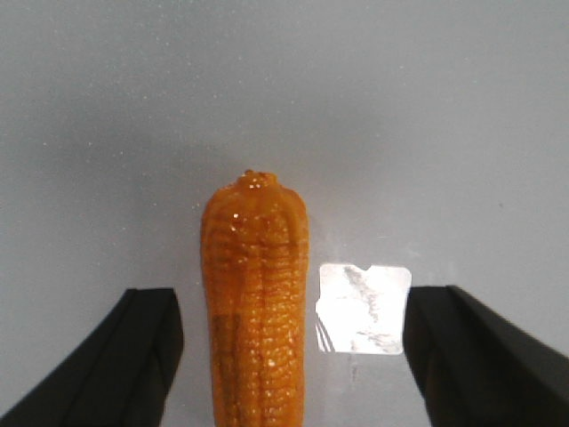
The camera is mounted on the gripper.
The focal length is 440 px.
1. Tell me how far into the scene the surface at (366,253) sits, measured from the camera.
It's about 8.2in away.
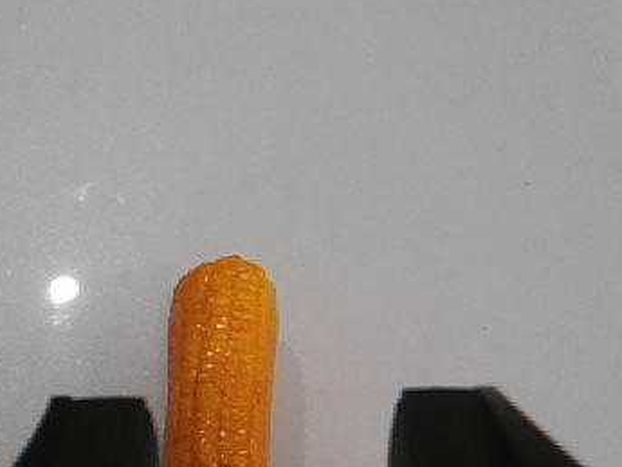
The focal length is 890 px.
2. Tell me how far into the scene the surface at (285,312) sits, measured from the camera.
It's about 15.6in away.
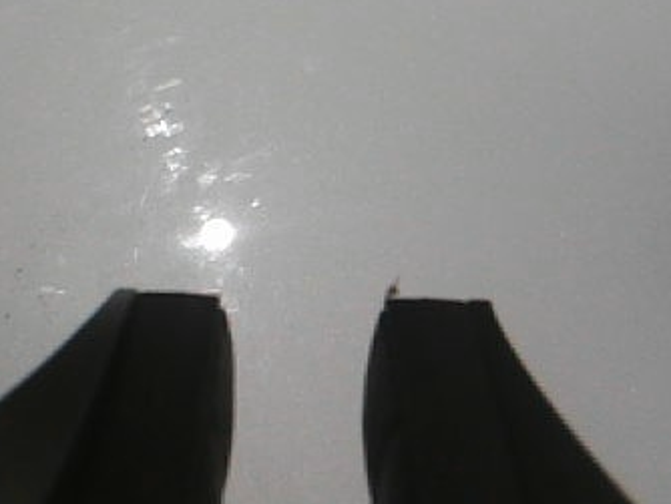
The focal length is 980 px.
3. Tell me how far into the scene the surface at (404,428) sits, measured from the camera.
It's about 3.7in away.
